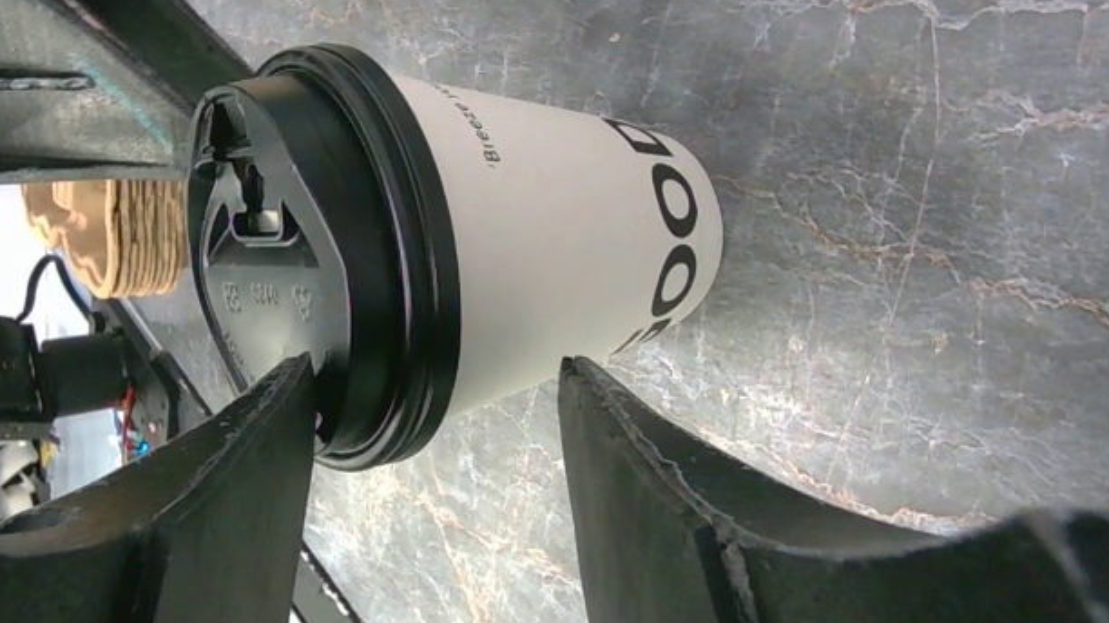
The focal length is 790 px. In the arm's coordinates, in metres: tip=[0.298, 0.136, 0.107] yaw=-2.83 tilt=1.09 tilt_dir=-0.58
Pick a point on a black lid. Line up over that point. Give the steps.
Black lid: at (298, 274)
Going straight down, the gripper lands at: (437, 373)
Gap right in the picture ≈ -0.011 m
Gap up in the picture ≈ 0.019 m
Picture right, in the arm's axes = (cos(yaw), sin(yaw)) = (cos(-2.83), sin(-2.83)) = (-0.952, -0.307)
Picture up, in the arm's axes = (-sin(yaw), cos(yaw)) = (0.307, -0.952)
Move = gap right × picture right + gap up × picture up = -0.011 × (-0.952, -0.307) + 0.019 × (0.307, -0.952) = (0.016, -0.015) m
New position = tip + move = (0.298, 0.136) + (0.016, -0.015) = (0.314, 0.121) m
Length of the move = √(0.016² + (-0.015)²) = 0.022 m
Lined up to begin with (within 0.02 m)? 0.022 ≥ 0.02, so no
